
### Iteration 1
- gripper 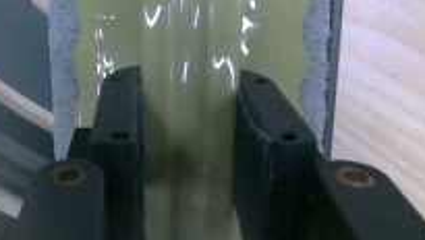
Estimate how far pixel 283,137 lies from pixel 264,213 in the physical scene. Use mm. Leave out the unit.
14


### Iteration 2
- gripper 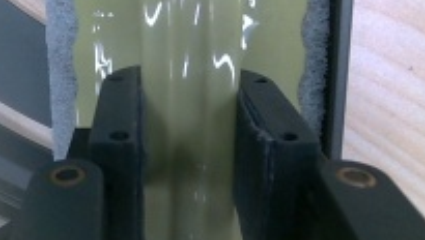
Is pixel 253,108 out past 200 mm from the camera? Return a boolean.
false

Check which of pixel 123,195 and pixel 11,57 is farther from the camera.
pixel 11,57

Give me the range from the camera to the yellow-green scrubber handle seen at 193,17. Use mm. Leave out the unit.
89


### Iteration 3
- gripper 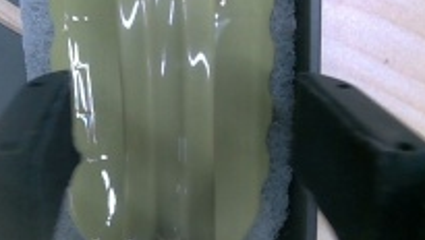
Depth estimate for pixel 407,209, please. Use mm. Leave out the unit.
78

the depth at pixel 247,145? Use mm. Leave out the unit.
106

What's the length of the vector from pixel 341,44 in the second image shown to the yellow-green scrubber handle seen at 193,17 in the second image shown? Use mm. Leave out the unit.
56

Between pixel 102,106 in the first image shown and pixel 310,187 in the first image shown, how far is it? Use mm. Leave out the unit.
40

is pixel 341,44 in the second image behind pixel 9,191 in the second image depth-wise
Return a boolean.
false

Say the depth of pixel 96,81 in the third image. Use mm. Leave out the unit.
95

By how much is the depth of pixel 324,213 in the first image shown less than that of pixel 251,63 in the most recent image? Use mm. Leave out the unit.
28

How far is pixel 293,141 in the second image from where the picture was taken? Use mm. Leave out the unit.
79

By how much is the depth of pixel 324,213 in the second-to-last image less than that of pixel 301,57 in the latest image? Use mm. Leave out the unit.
39

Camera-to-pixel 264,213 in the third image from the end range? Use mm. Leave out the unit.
84

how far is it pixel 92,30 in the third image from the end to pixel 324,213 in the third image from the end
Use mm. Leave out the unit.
67

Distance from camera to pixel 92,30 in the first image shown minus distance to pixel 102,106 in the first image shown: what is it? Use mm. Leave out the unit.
21

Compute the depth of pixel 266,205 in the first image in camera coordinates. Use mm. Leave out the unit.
83

